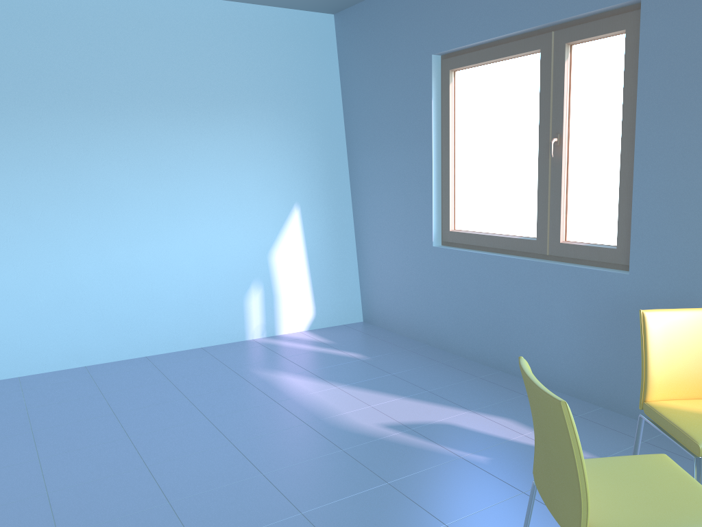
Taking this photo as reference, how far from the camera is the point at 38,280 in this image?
3849mm

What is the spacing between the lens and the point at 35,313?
12.7 feet

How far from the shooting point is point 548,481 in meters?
1.62

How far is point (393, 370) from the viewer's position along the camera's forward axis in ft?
12.4

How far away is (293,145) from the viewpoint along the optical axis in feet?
15.6

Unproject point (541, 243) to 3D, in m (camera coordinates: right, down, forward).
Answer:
(1.08, -0.11, 3.44)

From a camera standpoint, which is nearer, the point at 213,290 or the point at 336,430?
the point at 336,430

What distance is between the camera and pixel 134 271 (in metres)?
4.12

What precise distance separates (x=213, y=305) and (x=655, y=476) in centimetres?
330

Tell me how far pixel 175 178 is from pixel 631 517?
11.7 ft

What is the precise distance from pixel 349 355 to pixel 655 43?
2549 mm

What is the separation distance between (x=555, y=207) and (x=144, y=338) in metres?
2.82

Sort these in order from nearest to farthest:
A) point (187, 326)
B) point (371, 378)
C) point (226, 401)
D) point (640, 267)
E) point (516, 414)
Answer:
point (640, 267), point (516, 414), point (226, 401), point (371, 378), point (187, 326)

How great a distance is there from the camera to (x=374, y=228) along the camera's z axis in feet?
15.6

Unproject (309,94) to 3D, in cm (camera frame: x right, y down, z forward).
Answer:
(-33, -134, 483)

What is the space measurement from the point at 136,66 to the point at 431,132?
2056 millimetres

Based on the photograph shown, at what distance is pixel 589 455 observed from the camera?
8.62ft

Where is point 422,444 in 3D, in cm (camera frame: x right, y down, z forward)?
(33, 82, 277)

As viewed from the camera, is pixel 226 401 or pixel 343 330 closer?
pixel 226 401

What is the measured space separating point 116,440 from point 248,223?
2.04 metres

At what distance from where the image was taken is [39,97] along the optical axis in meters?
3.83

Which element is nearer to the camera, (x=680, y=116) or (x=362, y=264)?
(x=680, y=116)

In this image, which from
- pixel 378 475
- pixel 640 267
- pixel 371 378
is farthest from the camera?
pixel 371 378
